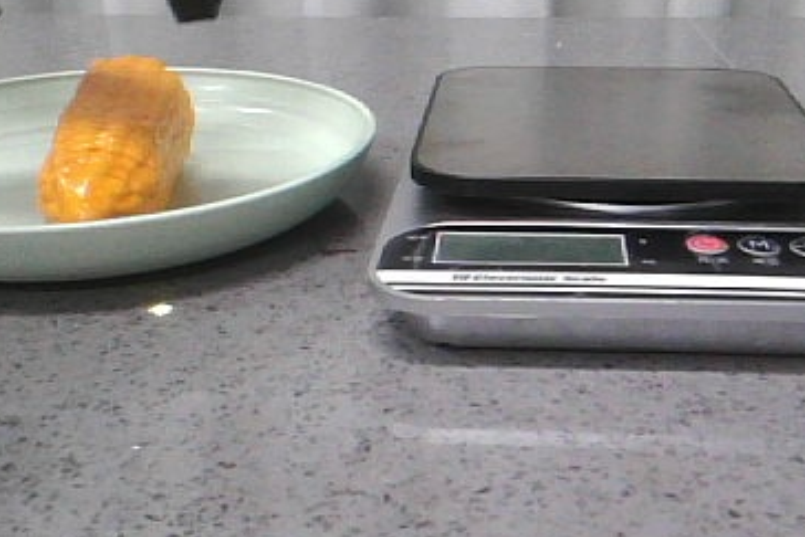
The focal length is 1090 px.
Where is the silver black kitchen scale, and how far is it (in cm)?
(598, 197), 32.3 cm
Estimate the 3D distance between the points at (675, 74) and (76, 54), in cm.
46.8
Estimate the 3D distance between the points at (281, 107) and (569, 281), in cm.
22.2
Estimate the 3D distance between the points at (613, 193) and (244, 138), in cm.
20.6
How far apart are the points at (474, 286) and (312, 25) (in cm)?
52.5
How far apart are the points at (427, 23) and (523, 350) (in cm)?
59.2
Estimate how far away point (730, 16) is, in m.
0.806
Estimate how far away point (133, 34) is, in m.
0.769
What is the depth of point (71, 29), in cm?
85.2
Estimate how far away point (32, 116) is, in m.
0.466
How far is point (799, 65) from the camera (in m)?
0.843
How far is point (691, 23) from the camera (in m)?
0.761
